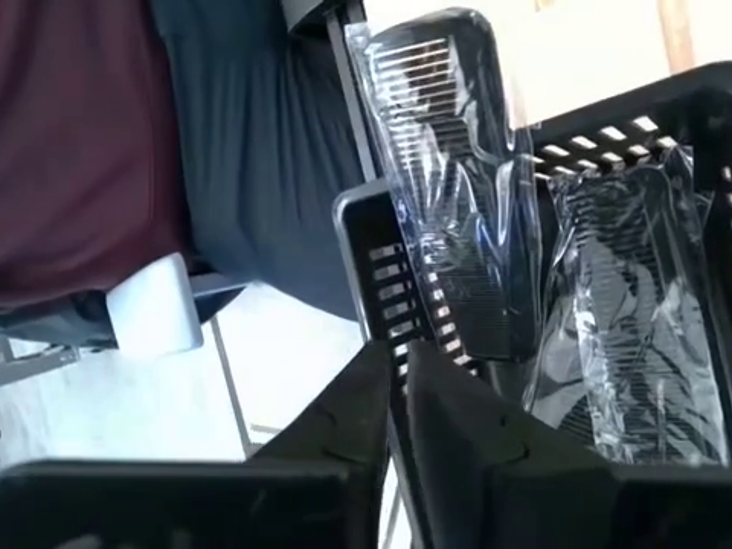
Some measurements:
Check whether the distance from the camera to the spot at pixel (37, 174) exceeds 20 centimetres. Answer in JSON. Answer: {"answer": true}
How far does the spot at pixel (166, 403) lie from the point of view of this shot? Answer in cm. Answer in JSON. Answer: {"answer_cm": 180.4}
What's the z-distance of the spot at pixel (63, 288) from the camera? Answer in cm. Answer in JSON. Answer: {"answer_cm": 54.3}
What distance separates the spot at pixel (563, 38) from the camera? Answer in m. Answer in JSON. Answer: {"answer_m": 0.159}
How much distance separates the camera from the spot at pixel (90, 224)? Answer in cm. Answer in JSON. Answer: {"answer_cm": 49.5}
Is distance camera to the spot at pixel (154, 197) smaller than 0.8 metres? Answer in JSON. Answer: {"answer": true}
